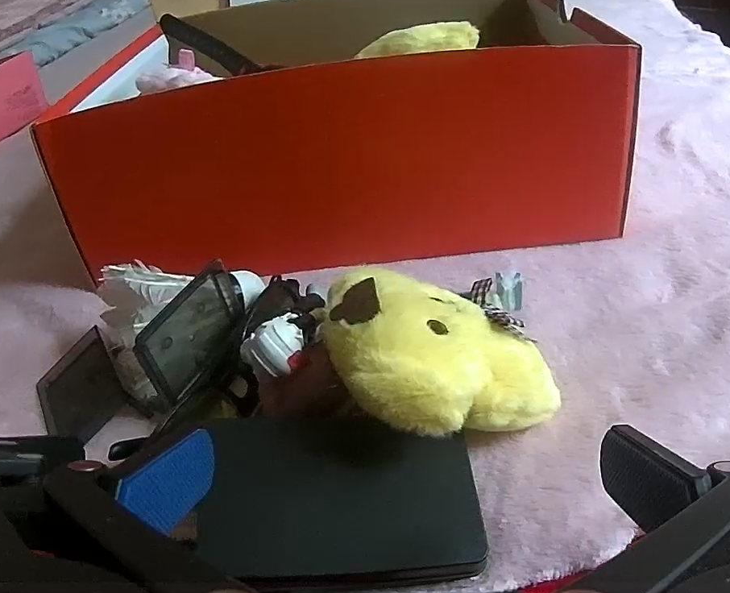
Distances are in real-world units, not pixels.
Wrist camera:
The straight-line distance between point [213, 101] and point [725, 404] is 28cm.
The z-distance from the camera to point [213, 101] is 29cm.
In camera coordinates, point [725, 404] has a depth of 23cm.
The 3D distance between point [553, 192] and point [723, 68] comes to 46cm.
The distance from point [434, 6] to point [649, 398] is 38cm.
